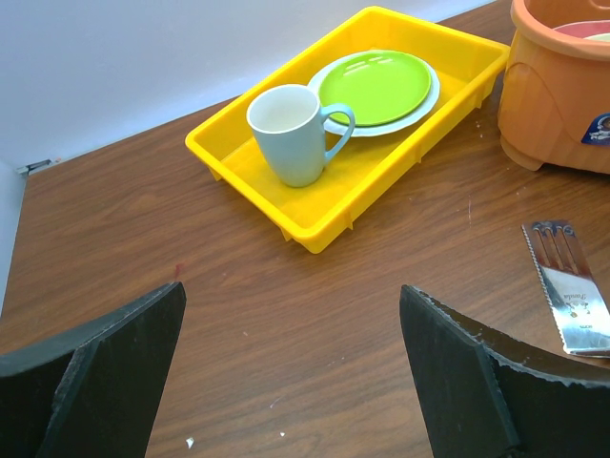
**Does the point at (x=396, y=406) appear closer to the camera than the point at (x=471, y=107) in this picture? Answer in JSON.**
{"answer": true}

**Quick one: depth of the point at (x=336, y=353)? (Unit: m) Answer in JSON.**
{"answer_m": 0.357}

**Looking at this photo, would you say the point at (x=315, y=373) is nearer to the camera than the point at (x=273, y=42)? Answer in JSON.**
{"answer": true}

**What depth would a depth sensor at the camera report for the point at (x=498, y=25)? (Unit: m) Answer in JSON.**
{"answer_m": 0.594}

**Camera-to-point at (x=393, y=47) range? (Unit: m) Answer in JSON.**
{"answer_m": 0.584}

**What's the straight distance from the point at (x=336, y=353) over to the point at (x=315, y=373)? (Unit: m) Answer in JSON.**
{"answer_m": 0.027}

